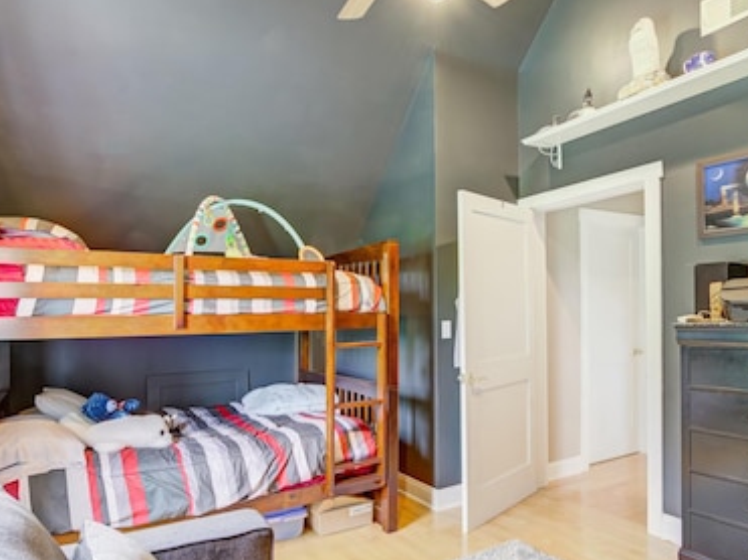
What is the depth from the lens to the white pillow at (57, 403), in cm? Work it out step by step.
Opposite edges: (34, 397), (82, 413)
Real size parallel to the image plane ≈ 28.6 cm
Apparent size = √((82 − 34)² + (413 − 397)²) = 51 px
Focal length ≈ 540 px
Distance = focal length × real size ÷ apparent size = 540 × 28.6 ÷ 51 = 302.8 cm
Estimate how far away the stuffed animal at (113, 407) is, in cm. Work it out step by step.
Opposite edges: (82, 404), (135, 413)
Real size parallel to the image plane ≈ 32.1 cm
Apparent size = √((135 − 82)² + (413 − 404)²) = 54 px
Distance = focal length × real size ÷ apparent size = 540 × 32.1 ÷ 54 = 321.0 cm
